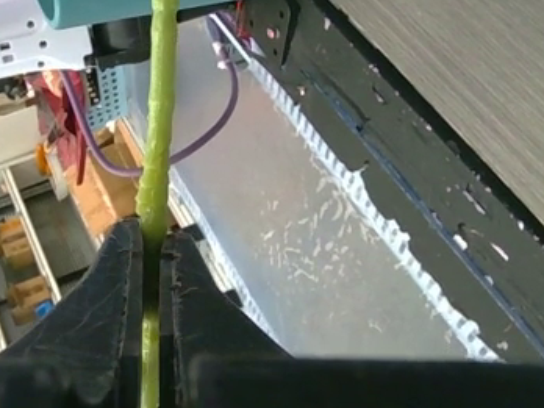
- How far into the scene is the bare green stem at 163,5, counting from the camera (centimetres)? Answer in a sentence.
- In this image, the depth of the bare green stem at 163,5 is roughly 12.8 centimetres.
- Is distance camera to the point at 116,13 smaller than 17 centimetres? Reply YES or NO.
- NO
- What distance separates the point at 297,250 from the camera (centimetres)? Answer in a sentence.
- The range from the camera to the point at 297,250 is 70.7 centimetres.
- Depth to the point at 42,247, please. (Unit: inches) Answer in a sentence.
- Along the camera's viewing axis, the point at 42,247 is 156.3 inches out.
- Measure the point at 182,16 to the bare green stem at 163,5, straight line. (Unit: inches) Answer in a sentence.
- As the crow flies, the point at 182,16 to the bare green stem at 163,5 is 17.7 inches.
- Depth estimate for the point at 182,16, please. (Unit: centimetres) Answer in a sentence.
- Seen from the camera, the point at 182,16 lies at a depth of 55.8 centimetres.
